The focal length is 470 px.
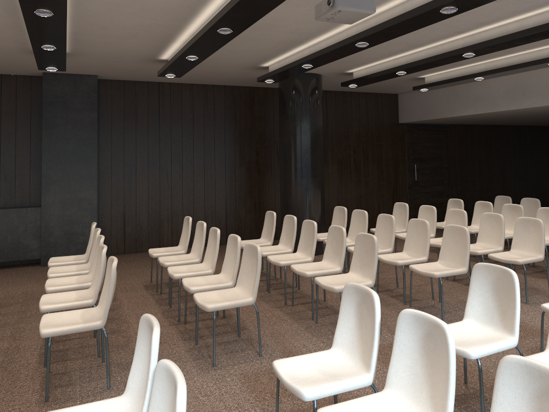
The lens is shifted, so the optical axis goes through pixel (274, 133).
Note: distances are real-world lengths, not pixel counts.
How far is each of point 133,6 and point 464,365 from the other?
4144 mm

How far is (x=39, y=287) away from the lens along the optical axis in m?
6.29

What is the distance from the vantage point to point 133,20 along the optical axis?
4.98 meters

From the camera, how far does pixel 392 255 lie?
18.8 feet

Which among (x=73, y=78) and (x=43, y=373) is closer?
(x=43, y=373)

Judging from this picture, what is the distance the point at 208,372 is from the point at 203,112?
6019 mm

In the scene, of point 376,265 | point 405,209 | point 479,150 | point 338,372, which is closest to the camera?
point 338,372

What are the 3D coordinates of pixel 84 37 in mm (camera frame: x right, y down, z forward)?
(-2270, -1144, 5629)

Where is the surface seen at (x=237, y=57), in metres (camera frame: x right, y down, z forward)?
(-0.54, -1.11, 6.87)

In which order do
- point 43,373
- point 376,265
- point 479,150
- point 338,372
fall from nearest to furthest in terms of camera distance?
point 338,372
point 43,373
point 376,265
point 479,150

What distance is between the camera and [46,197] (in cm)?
763

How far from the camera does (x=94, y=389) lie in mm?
3454

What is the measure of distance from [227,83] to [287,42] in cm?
333

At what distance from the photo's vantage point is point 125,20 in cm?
497

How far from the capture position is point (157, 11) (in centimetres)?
469

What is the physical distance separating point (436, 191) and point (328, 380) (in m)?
9.66

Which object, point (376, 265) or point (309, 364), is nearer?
point (309, 364)

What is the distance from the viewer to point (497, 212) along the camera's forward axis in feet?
29.3

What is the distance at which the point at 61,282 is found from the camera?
15.6 feet

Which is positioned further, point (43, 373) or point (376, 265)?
point (376, 265)

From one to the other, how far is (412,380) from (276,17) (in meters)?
3.66

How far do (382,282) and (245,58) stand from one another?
12.1ft

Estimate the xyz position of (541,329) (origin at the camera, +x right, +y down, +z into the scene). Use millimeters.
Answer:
(2150, 1578, 3779)
